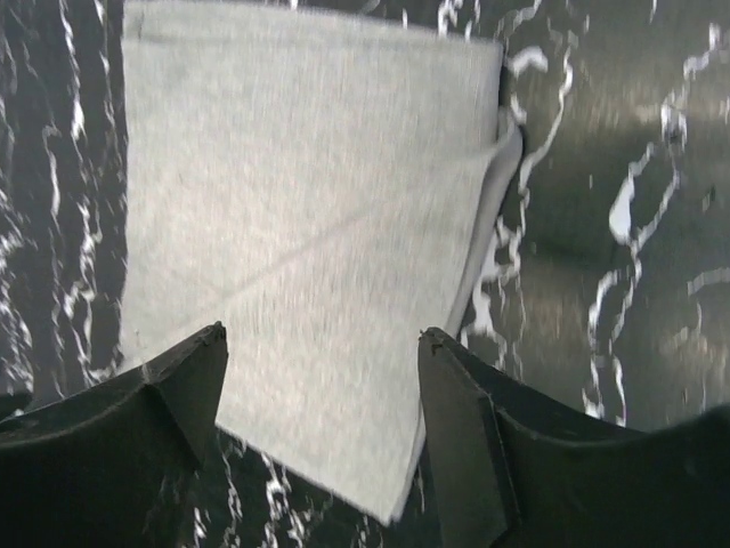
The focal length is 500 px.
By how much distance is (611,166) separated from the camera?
215mm

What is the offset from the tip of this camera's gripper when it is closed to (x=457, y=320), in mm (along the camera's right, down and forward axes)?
(63, 5, 114)

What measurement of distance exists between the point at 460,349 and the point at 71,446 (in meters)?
0.09

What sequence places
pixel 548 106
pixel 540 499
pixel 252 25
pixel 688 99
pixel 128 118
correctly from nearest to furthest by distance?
pixel 540 499 < pixel 688 99 < pixel 548 106 < pixel 252 25 < pixel 128 118

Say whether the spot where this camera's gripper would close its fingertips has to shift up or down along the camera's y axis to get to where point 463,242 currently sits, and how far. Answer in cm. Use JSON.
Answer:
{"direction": "up", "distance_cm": 3.5}

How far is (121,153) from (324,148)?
0.568ft

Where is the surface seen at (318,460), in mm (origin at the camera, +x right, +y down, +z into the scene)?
(-30, 121, 318)

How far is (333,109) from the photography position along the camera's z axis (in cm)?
26.6

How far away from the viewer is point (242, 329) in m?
0.33

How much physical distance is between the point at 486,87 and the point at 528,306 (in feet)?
0.35

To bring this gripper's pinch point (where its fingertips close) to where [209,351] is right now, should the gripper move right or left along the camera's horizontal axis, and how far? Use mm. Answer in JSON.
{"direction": "left", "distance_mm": 29}

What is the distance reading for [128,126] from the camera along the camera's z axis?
0.34 meters

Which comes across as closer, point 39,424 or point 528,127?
point 39,424

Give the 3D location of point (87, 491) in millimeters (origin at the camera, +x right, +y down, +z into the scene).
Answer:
(-40, 31, 69)

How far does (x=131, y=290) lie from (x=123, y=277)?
15 millimetres

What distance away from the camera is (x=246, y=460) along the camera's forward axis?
1.185ft

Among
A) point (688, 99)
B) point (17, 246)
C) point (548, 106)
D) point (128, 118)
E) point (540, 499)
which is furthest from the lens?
point (17, 246)

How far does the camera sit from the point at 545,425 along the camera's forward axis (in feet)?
0.24

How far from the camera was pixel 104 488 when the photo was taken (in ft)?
0.24

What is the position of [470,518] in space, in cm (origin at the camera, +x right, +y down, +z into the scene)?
(2.0, 4.7, 9.6)

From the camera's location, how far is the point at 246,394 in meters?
0.34

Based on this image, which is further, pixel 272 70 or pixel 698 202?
pixel 272 70

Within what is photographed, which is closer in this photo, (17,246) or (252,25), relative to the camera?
(252,25)

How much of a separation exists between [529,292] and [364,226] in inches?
3.64

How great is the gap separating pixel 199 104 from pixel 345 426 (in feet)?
0.72

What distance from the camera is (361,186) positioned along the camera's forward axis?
0.883 ft

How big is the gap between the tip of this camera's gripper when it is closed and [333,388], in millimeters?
165
